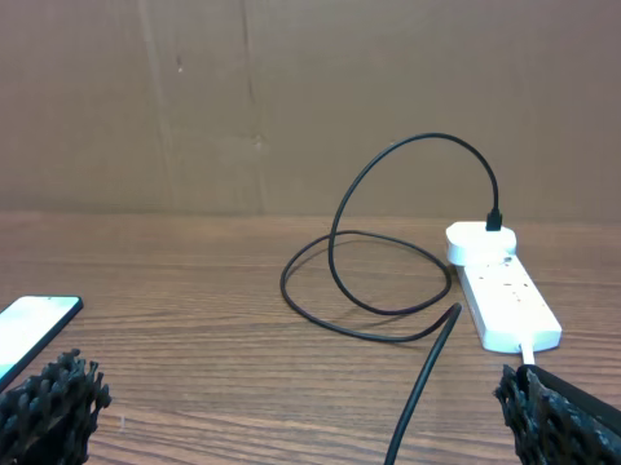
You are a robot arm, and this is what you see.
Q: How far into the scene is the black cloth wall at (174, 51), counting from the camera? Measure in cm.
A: not in the image
Q: Where in the image can you see a brown cardboard wall?
A: (285, 89)
